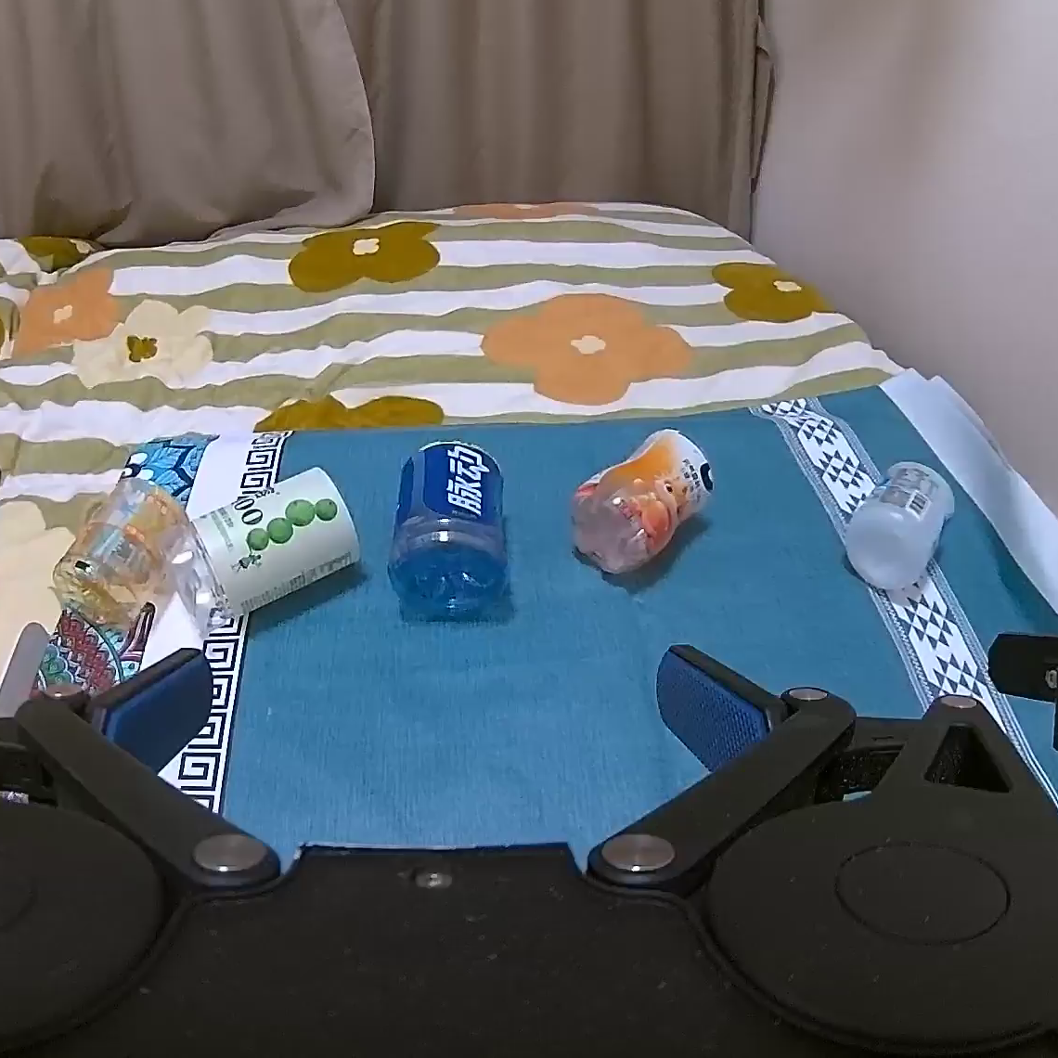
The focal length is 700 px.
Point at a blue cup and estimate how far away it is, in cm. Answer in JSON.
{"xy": [449, 535], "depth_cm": 35.9}
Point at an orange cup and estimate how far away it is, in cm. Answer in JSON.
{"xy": [639, 511], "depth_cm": 37.2}
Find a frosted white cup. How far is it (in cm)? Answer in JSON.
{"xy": [899, 525], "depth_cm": 34.9}
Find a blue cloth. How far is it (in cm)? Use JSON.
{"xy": [449, 706], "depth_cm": 35.0}
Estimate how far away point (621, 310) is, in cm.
100.6
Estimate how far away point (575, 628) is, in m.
0.383
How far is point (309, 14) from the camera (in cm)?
103.8
